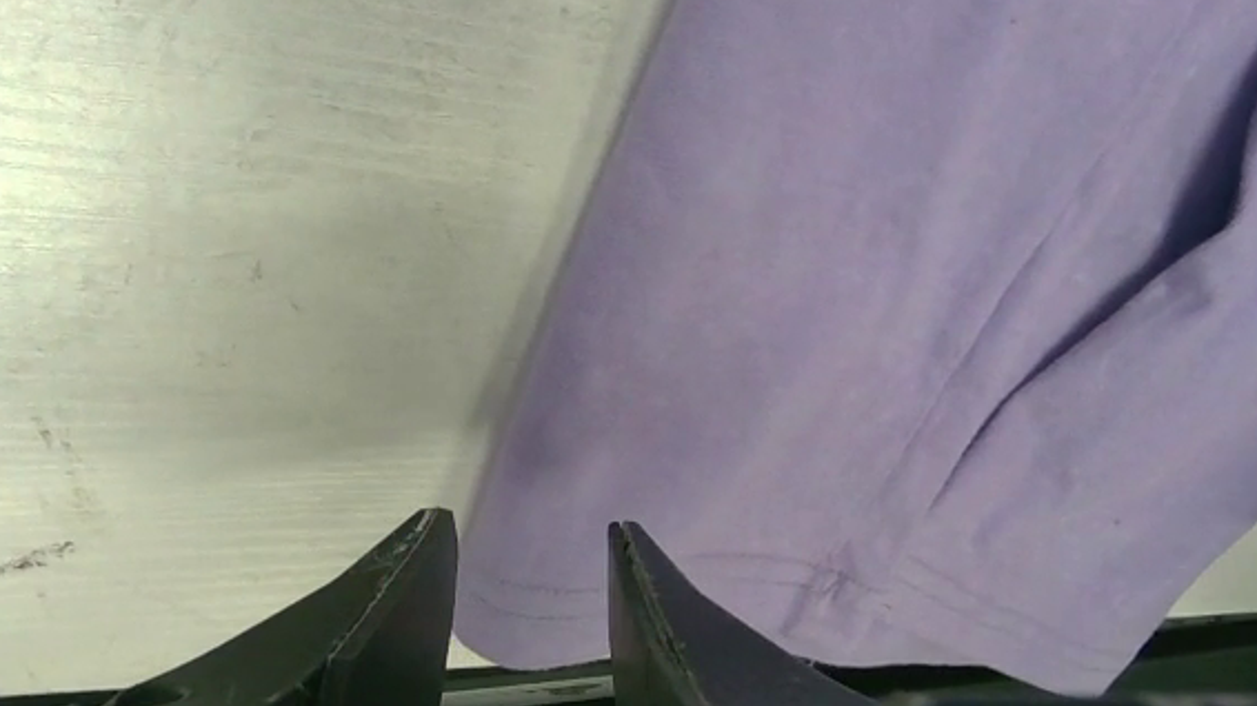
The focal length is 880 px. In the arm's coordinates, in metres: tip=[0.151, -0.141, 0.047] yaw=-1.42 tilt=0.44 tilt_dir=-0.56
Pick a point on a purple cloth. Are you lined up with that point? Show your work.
Purple cloth: at (904, 338)
Where the gripper would land: (485, 434)
Gap right in the picture ≈ 0.095 m
Gap up in the picture ≈ 0.009 m
Picture right, in the arm's axes = (cos(yaw), sin(yaw)) = (cos(-1.42), sin(-1.42)) = (0.150, -0.989)
Picture up, in the arm's axes = (-sin(yaw), cos(yaw)) = (0.989, 0.150)
Move = gap right * picture right + gap up * picture up = 0.095 * (0.150, -0.989) + 0.009 * (0.989, 0.150) = (0.023, -0.093) m
New position = tip + move = (0.151, -0.141) + (0.023, -0.093) = (0.174, -0.234) m
Distance to move = sqrt(0.023^2 + (-0.093)^2) = 0.096 m
Lined up (within 0.02 m)? 0.096 >= 0.02, so no
